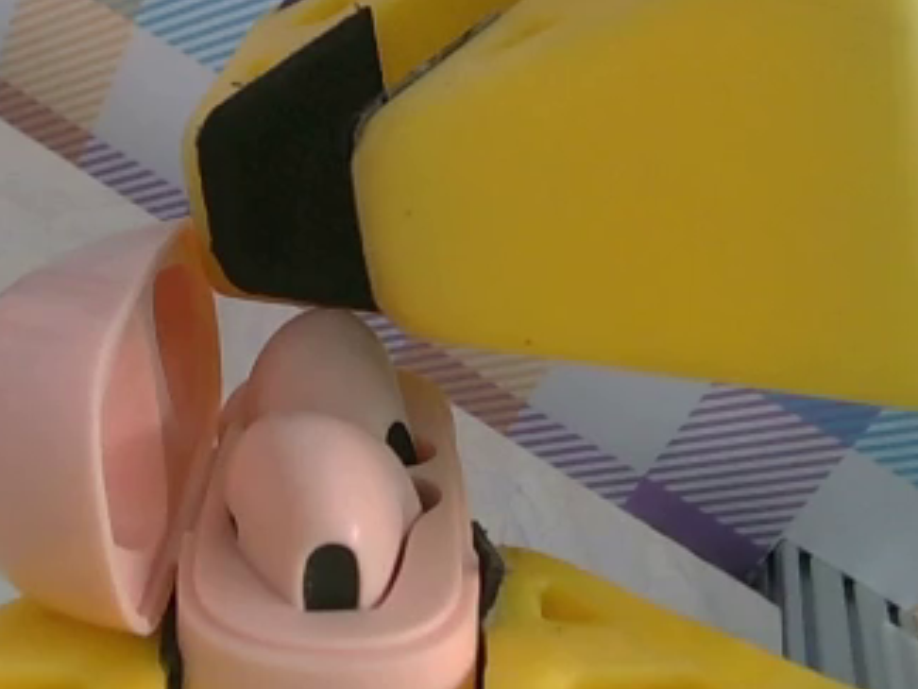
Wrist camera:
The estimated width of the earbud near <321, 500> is 0.5 inches.
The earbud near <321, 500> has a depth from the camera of 2.8 inches.
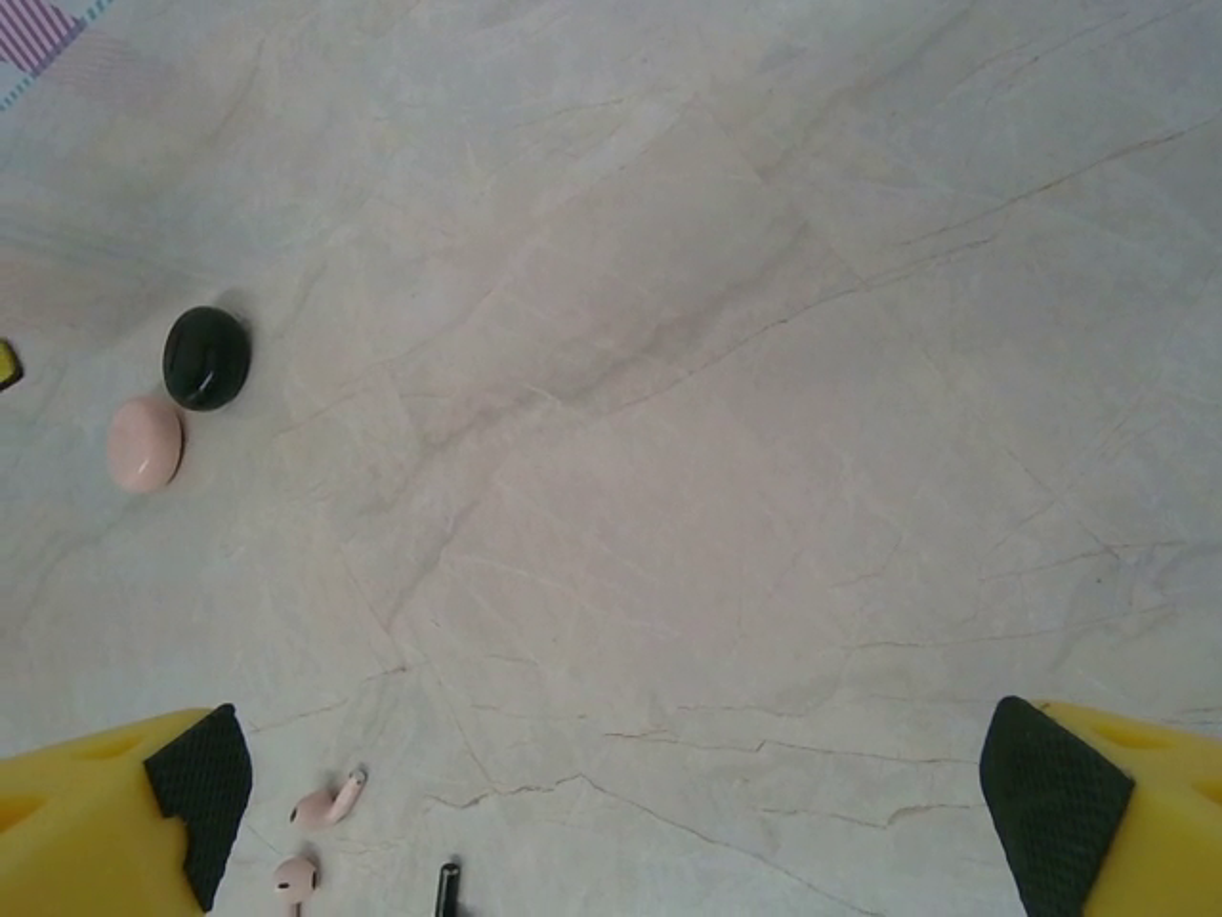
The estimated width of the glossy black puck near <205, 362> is 1.6 inches.
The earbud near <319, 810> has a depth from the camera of 11.0 inches.
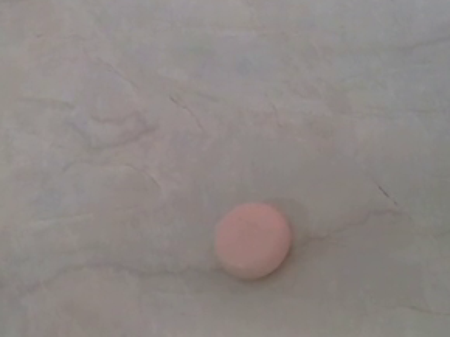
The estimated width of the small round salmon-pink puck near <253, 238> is 1.8 inches.
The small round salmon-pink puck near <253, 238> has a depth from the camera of 14.8 inches.
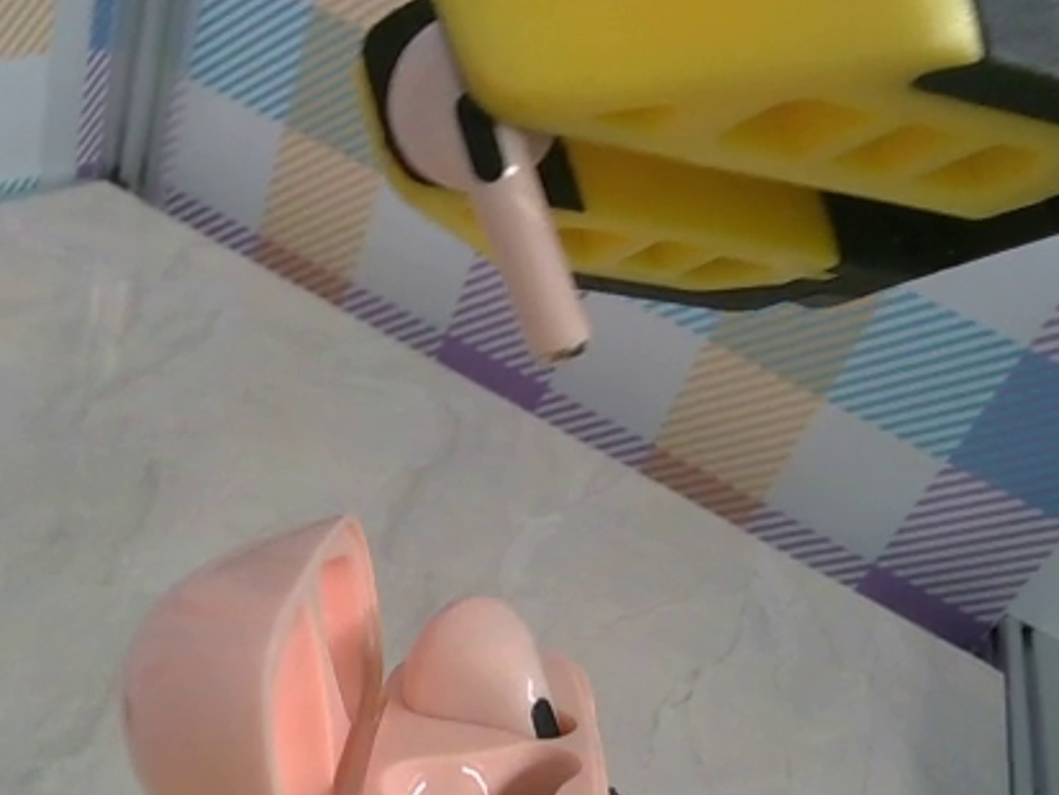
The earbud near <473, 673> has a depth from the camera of 3.5 inches.
